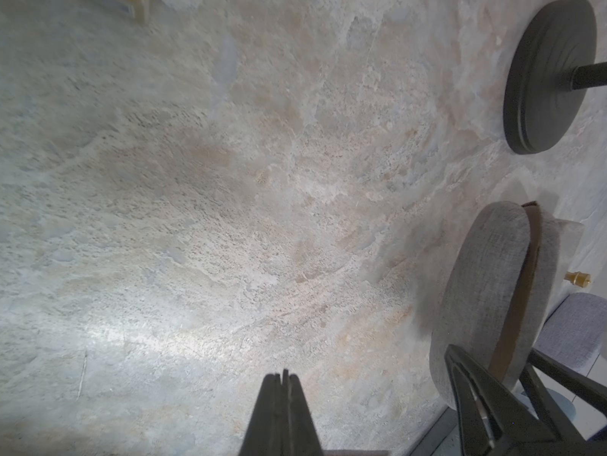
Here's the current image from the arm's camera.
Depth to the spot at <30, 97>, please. approx. 3.5 in
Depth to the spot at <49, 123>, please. approx. 3.6 in
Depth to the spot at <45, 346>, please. approx. 4.1 in
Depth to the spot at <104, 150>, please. approx. 4.0 in
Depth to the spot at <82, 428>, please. approx. 4.7 in
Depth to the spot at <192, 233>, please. approx. 5.1 in
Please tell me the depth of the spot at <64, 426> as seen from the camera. approx. 4.6 in
